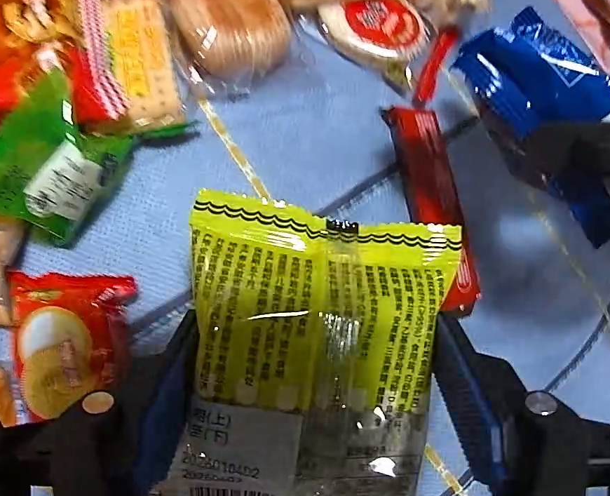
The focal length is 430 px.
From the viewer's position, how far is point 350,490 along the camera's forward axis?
0.391 feet

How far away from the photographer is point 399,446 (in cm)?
11.9

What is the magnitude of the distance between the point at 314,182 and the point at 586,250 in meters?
0.19

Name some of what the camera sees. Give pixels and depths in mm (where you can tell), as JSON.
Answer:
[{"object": "blue packet", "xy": [534, 80], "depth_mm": 147}, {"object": "round red-labelled cracker", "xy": [373, 27]}, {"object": "round bun", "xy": [229, 24], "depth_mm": 197}, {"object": "green packet", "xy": [43, 171]}, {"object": "yellow-green snack packet", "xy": [317, 311], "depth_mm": 126}, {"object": "red bar", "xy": [429, 185], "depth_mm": 212}]

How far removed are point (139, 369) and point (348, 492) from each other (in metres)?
0.07

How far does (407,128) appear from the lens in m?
0.22

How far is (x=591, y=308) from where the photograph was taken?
232mm

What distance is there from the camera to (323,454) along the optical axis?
12.1 centimetres

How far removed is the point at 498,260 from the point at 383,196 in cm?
7.5

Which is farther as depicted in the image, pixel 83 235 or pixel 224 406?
pixel 83 235

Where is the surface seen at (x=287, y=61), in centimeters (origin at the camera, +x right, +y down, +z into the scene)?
(-1.0, -10.2, 22.1)

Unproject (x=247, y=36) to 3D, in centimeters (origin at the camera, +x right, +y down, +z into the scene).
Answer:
(-3.0, -10.8, 20.1)

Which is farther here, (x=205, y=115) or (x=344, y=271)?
(x=205, y=115)

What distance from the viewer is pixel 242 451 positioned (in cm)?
12.0

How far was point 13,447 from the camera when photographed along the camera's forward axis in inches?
2.66

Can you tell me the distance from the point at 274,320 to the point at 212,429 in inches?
1.50

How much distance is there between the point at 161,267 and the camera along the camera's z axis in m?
0.18

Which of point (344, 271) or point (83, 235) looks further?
point (83, 235)
